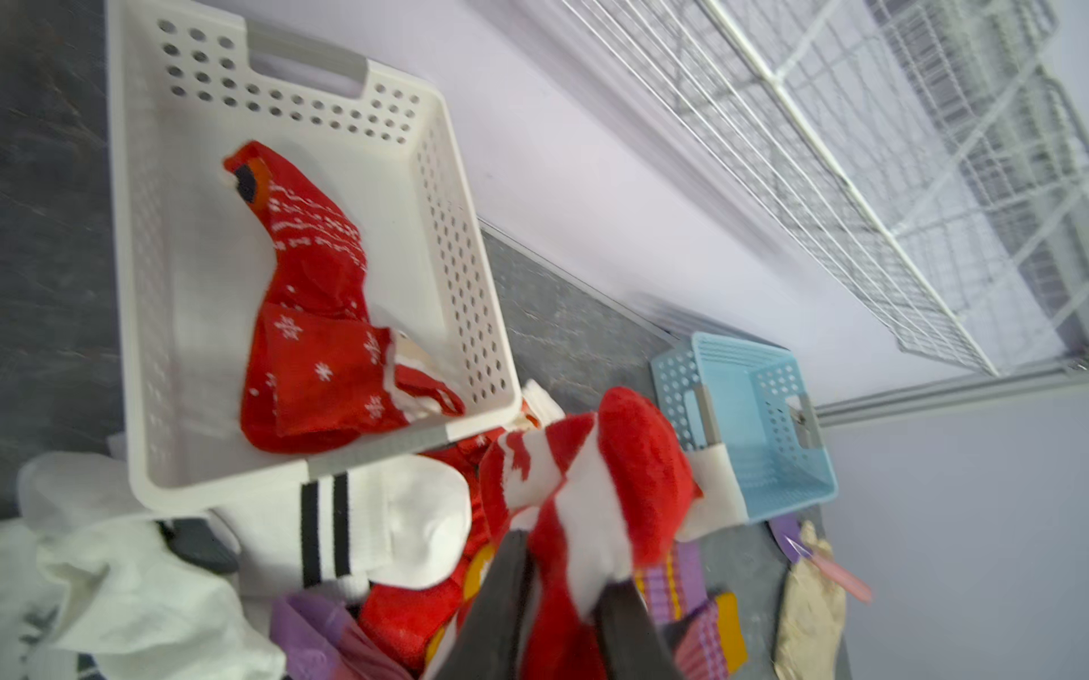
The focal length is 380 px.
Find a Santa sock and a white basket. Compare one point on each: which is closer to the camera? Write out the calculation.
Santa sock: at (342, 378), depth ≈ 27.3 cm
White basket: at (372, 147), depth ≈ 37.2 cm
Depths: 27.3 < 37.2
Answer: Santa sock
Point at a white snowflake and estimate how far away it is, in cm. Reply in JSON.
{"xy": [285, 324], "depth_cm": 25.5}
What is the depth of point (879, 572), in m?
0.640
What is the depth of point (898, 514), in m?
0.651
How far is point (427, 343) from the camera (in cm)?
35.1
